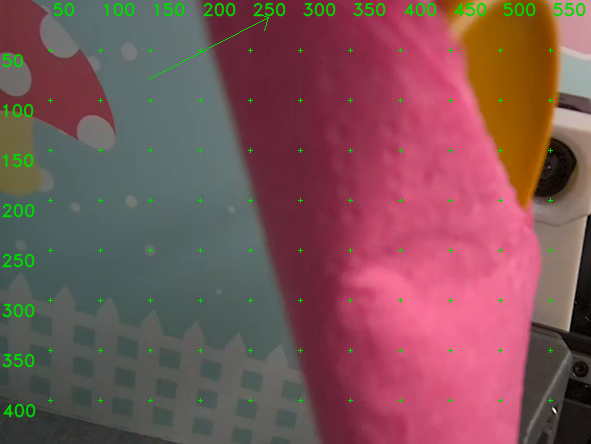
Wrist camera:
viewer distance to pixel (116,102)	67 centimeters
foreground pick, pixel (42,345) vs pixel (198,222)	pixel (198,222)
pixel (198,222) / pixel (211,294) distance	10 centimeters
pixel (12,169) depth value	74 centimeters
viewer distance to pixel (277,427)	75 centimeters
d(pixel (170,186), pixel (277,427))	37 centimeters
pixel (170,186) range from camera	69 centimeters
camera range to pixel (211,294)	72 centimeters
